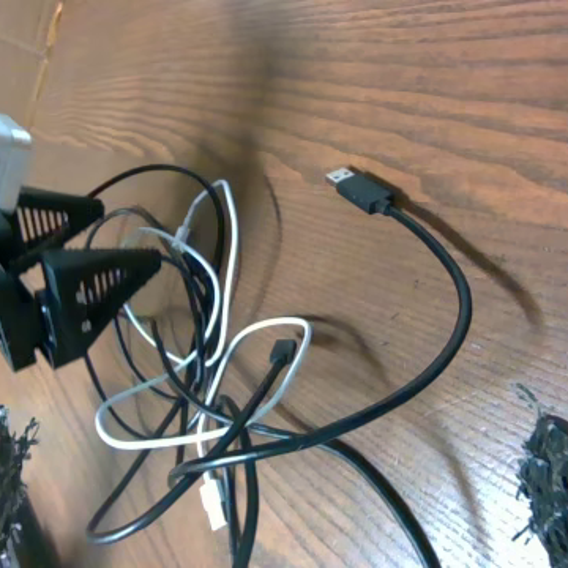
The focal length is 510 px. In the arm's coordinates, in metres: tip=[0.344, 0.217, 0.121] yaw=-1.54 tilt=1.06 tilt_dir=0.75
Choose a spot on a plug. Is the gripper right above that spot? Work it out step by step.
Plug: at (360, 188)
Going straight down, the gripper lands at: (547, 451)
Gap right in the image ≈ -0.066 m
Gap up in the image ≈ 0.122 m
Image right, in the arm's axes = (cos(yaw), sin(yaw)) = (cos(-1.54), sin(-1.54)) = (0.031, -1.000)
Image up, in the arm's axes = (-sin(yaw), cos(yaw)) = (1.000, 0.031)
Move = gap right * image right + gap up * image up = -0.066 * (0.031, -1.000) + 0.122 * (1.000, 0.031) = (0.120, 0.070) m
New position = tip + move = (0.344, 0.217) + (0.120, 0.070) = (0.464, 0.287) m
Distance to move = sqrt(0.120^2 + 0.070^2) = 0.139 m
Lined up (within 0.02 m)? 0.139 >= 0.02, so no
